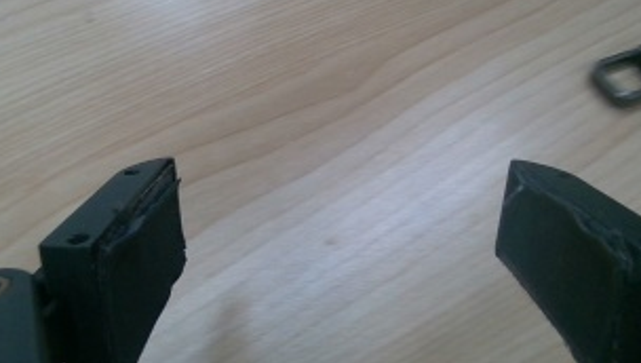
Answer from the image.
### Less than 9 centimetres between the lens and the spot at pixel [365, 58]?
no

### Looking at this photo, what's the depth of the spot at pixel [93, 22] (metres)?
approx. 0.185 metres

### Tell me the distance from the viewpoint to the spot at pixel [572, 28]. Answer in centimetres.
approx. 19.5 centimetres

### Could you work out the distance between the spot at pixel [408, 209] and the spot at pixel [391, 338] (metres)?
approx. 0.042 metres

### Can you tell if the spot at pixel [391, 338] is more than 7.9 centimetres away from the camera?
yes

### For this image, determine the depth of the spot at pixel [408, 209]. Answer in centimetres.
approx. 15.0 centimetres

